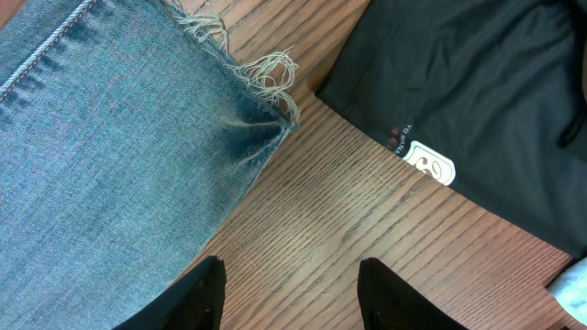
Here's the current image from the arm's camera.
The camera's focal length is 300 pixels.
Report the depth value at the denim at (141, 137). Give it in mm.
around 159 millimetres

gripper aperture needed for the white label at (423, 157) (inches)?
around 0.5 inches

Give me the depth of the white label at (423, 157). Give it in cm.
around 17.7 centimetres

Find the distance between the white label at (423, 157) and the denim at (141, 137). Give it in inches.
around 6.3 inches

